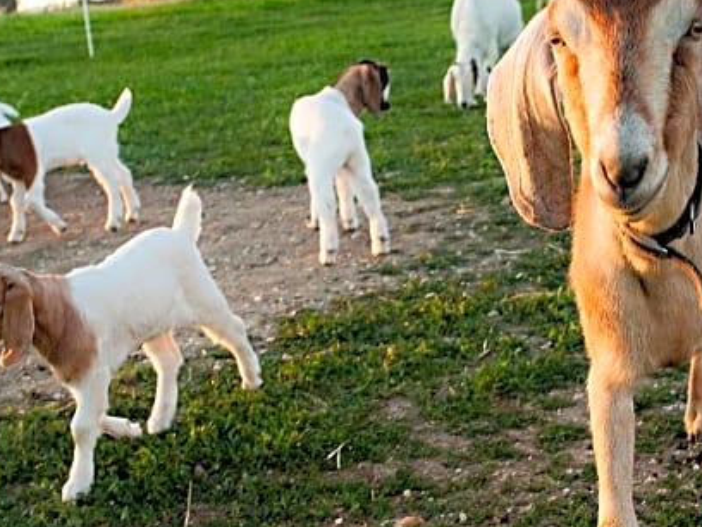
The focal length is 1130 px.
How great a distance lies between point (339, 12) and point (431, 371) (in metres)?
29.2

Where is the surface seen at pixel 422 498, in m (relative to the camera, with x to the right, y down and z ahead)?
(0.29, 0.95, 4.53)

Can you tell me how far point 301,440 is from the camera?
5135mm

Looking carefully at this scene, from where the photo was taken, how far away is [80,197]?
1182cm

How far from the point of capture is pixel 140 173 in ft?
41.5

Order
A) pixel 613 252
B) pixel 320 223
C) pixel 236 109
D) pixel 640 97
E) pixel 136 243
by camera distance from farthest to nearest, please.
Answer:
pixel 236 109
pixel 320 223
pixel 136 243
pixel 613 252
pixel 640 97

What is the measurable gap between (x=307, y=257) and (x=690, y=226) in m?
5.63

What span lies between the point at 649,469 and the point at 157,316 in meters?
2.37

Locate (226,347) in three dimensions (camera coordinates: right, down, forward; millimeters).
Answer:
(-655, 446, 6088)

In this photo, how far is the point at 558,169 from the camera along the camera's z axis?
2.71m

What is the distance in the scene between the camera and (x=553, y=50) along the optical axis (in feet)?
8.32

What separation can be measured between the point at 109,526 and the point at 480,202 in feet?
17.9

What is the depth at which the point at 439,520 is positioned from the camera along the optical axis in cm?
434

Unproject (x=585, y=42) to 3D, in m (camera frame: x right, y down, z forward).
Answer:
(0.49, -0.46, 2.34)

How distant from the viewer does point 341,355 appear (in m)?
6.20

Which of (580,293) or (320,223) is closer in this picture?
(580,293)

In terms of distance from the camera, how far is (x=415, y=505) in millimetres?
4489

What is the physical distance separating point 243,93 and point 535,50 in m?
16.1

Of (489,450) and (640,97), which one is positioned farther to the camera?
(489,450)

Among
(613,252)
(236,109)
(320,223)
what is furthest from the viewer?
(236,109)

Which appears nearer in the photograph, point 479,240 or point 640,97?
point 640,97

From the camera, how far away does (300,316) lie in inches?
274

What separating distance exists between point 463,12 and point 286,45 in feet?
40.3
